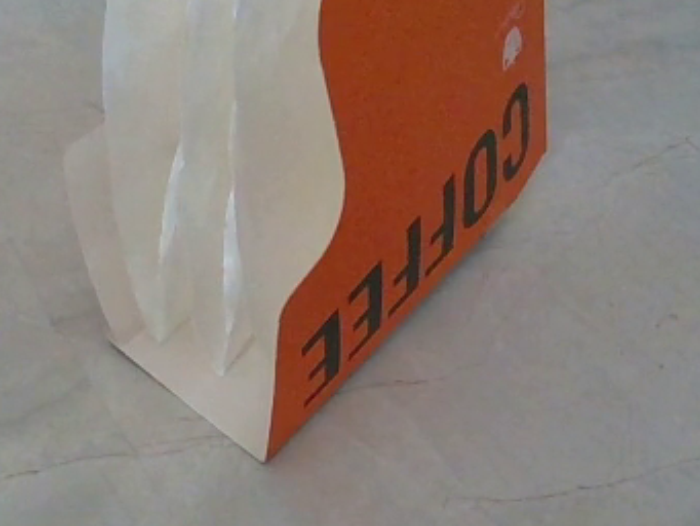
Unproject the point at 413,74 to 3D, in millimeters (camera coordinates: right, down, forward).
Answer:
(12, -37, 167)

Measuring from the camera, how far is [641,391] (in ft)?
0.631

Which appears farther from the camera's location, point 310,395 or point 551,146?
point 551,146

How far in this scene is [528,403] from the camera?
18.9 cm

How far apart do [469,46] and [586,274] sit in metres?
0.072

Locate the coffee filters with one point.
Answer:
(187, 101)

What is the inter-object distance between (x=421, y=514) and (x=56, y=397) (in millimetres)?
90

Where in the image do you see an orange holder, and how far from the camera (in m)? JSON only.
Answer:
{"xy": [438, 81], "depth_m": 0.175}

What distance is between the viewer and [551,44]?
0.968 ft

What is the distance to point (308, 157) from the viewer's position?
153 millimetres

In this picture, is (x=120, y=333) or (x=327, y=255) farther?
(x=120, y=333)

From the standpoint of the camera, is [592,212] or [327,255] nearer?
[327,255]

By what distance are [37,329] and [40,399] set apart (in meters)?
0.023

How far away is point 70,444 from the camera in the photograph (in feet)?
0.583

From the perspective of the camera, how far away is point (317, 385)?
0.578 ft

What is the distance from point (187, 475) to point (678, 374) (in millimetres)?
117

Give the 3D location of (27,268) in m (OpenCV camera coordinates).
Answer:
(-0.089, 0.001, 0.217)

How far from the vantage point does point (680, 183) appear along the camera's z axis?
0.800ft

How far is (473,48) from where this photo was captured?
183 millimetres
